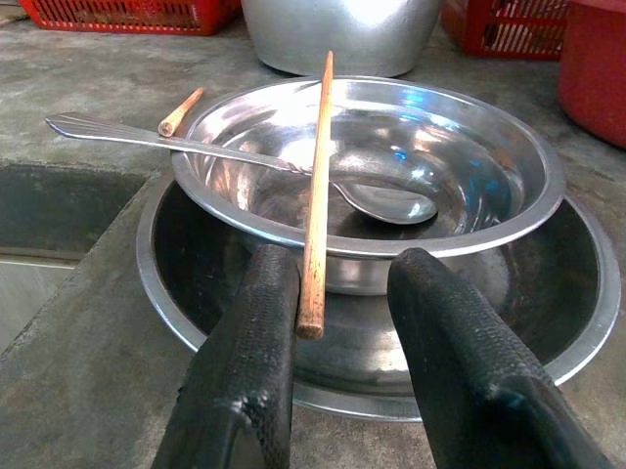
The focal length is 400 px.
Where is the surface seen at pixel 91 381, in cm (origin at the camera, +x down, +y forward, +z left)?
(5.0, 13.2, 7.4)

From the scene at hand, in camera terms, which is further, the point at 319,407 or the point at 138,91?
the point at 138,91

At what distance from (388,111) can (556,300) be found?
4.88 inches

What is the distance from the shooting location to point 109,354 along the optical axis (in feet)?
0.460

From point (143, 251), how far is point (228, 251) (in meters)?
0.037

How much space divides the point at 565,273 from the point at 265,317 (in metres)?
0.131

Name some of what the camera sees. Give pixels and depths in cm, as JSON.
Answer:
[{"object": "wider steel plate", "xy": [576, 303], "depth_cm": 13.4}, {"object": "chopstick", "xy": [316, 194], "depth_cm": 13.3}, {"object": "spoon", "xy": [236, 157], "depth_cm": 16.9}]

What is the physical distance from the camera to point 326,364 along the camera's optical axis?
0.449 ft

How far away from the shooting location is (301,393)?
105 mm

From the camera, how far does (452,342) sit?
0.214ft

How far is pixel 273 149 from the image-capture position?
21.0 centimetres

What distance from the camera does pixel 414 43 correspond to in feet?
1.217

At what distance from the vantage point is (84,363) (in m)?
0.137

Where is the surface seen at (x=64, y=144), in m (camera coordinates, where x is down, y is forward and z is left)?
(-0.057, 0.263, 0.166)

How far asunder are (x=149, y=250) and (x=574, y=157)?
0.277 meters

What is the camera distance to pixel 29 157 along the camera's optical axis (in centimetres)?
25.0

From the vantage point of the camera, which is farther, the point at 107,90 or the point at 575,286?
the point at 107,90

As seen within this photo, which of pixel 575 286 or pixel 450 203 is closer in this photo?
pixel 575 286
